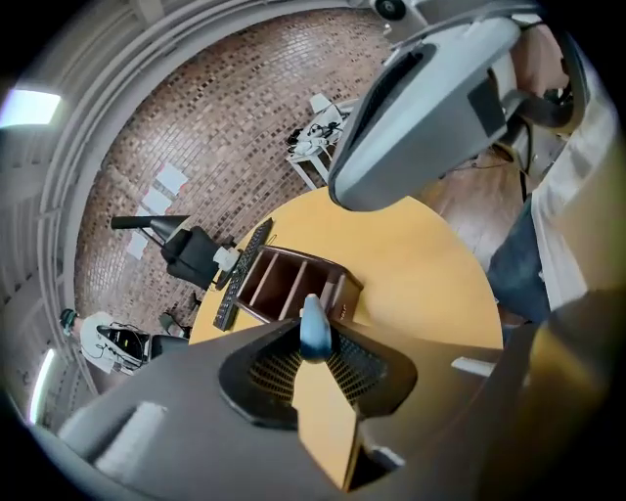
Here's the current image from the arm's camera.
(1) Do you think the spot at pixel [335, 209] or the spot at pixel [414, 202] is closer to the camera?
Solution: spot at pixel [414, 202]
(2) how far is the spot at pixel [372, 357] from the spot at pixel [269, 113] in real life
Use inches. Leave out the unit.
Solution: 76.1
(3) Between the spot at pixel [269, 113] and the spot at pixel [327, 127], what's closest to the camera?
Solution: spot at pixel [327, 127]
